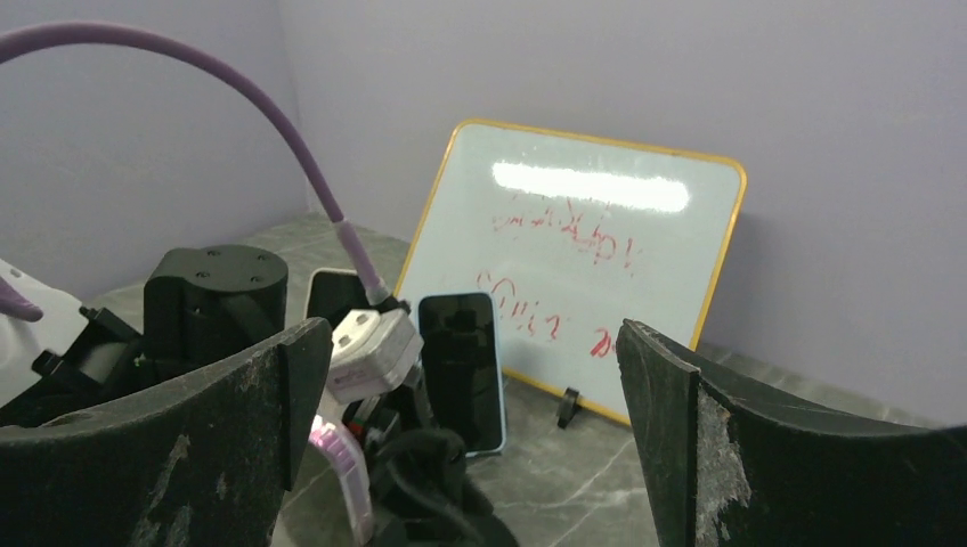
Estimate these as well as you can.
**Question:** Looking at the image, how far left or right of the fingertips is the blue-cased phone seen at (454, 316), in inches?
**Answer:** 1.2 inches to the left

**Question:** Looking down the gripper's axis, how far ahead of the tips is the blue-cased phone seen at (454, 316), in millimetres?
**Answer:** 182 millimetres

